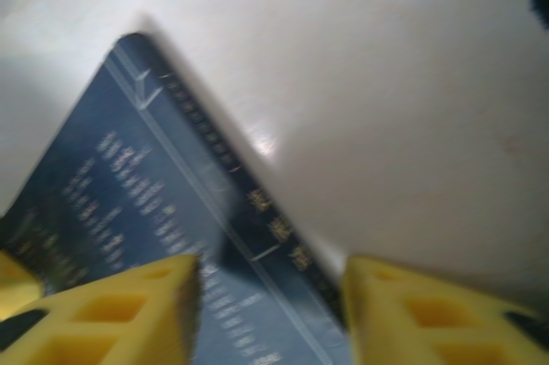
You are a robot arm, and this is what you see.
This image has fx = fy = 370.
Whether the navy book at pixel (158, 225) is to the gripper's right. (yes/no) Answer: no
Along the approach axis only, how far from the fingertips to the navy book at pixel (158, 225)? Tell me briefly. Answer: About 0.6 inches along the axis.
